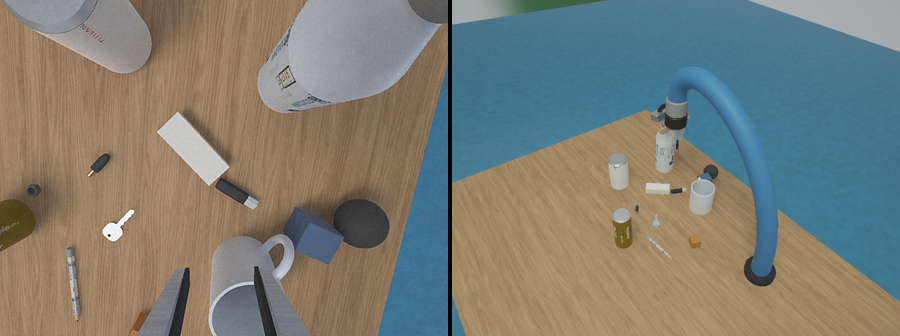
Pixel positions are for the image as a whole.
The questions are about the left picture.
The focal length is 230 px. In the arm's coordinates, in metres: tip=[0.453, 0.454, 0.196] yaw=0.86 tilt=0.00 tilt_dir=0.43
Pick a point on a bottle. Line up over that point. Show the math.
Bottle: at (346, 51)
Where the gripper would land: (220, 181)
Offset right in the image ≈ 0.061 m
Offset up in the image ≈ 0.099 m
Image right, in the arm's axes = (cos(yaw), sin(yaw)) = (cos(0.86), sin(0.86)) = (0.652, 0.758)
Image up, in the arm's axes = (-sin(yaw), cos(yaw)) = (-0.758, 0.652)
Move = offset right · image right + offset up · image up = 0.061 · (0.652, 0.758) + 0.099 · (-0.758, 0.652) = (-0.035, 0.111) m
New position = tip + move = (0.453, 0.454) + (-0.035, 0.111) = (0.418, 0.565) m
Length of the move = √((-0.035)² + 0.111²) = 0.116 m
Lined up to begin with (within 0.02 m)? 0.116 ≥ 0.02, so no
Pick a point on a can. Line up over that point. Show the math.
Can: at (90, 29)
Where the gripper would land: (220, 181)
Offset right in the image ≈ -0.088 m
Offset up in the image ≈ 0.131 m
Image right, in the arm's axes = (cos(yaw), sin(yaw)) = (cos(0.86), sin(0.86)) = (0.652, 0.758)
Image up, in the arm's axes = (-sin(yaw), cos(yaw)) = (-0.758, 0.652)
Move = offset right · image right + offset up · image up = -0.088 · (0.652, 0.758) + 0.131 · (-0.758, 0.652) = (-0.157, 0.019) m
New position = tip + move = (0.453, 0.454) + (-0.157, 0.019) = (0.296, 0.473) m
Length of the move = √((-0.157)² + 0.019²) = 0.158 m
Lined up to begin with (within 0.02 m)? 0.158 ≥ 0.02, so no
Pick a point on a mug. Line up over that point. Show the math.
Mug: at (239, 272)
Where the gripper would land: (220, 181)
Offset right in the image ≈ 0.018 m
Offset up in the image ≈ -0.077 m
Image right, in the arm's axes = (cos(yaw), sin(yaw)) = (cos(0.86), sin(0.86)) = (0.652, 0.758)
Image up, in the arm's axes = (-sin(yaw), cos(yaw)) = (-0.758, 0.652)
Move = offset right · image right + offset up · image up = 0.018 · (0.652, 0.758) + (-0.077) · (-0.758, 0.652) = (0.070, -0.037) m
New position = tip + move = (0.453, 0.454) + (0.070, -0.037) = (0.523, 0.417) m
Length of the move = √(0.070² + (-0.037)²) = 0.079 m
Lined up to begin with (within 0.02 m)? 0.079 ≥ 0.02, so no
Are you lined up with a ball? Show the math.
Ball: at (361, 223)
Where the gripper would land: (220, 181)
Offset right in the image ≈ 0.150 m
Offset up in the image ≈ -0.039 m
Image right, in the arm's axes = (cos(yaw), sin(yaw)) = (cos(0.86), sin(0.86)) = (0.652, 0.758)
Image up, in the arm's axes = (-sin(yaw), cos(yaw)) = (-0.758, 0.652)
Move = offset right · image right + offset up · image up = 0.150 · (0.652, 0.758) + (-0.039) · (-0.758, 0.652) = (0.127, 0.088) m
New position = tip + move = (0.453, 0.454) + (0.127, 0.088) = (0.580, 0.542) m
Length of the move = √(0.127² + 0.088²) = 0.155 m
Lined up (within 0.02 m)? 0.155 ≥ 0.02, so no
